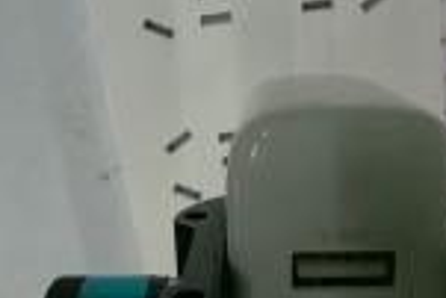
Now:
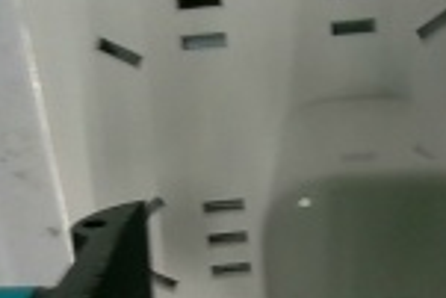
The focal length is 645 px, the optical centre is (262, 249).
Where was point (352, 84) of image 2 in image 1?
[319, 44]
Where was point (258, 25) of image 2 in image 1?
[252, 6]
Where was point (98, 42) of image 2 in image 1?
[144, 22]
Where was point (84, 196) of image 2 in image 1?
[134, 133]
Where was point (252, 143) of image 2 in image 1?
[251, 89]
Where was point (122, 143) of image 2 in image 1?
[161, 93]
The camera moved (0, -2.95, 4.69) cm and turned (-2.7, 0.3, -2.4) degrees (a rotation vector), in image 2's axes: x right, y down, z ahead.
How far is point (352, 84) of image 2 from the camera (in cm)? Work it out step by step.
In image 1: (319, 44)
Lens distortion: small
With the camera's turn undone = (319, 44) rotated by (2.7, -0.3, 2.4) degrees = (326, 13)
Parallax in y = 13 - 84 = -71 px
Pixels from centre = 13 - 249 = -236 px
Depth = (focal length · move down - pixels from centre · move ahead) / parallax = (645 · (-2.95) - (-236) · 4.69) / (-71) = (-1902.75 - (-1106.84)) / (-71) = -795.91 / (-71) = 11.2 cm
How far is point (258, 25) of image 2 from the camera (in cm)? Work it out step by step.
In image 1: (252, 6)
Lens distortion: small
With the camera's turn undone = (252, 6) rotated by (2.7, -0.3, 2.4) degrees = (259, -30)
Parallax in y = -30 - 25 = -55 px
Pixels from centre = -30 - 249 = -279 px
Depth = (focal length · move down - pixels from centre · move ahead) / parallax = (645 · (-2.95) - (-279) · 4.69) / (-55) = (-1902.75 - (-1308.51)) / (-55) = -594.24 / (-55) = 10.8 cm
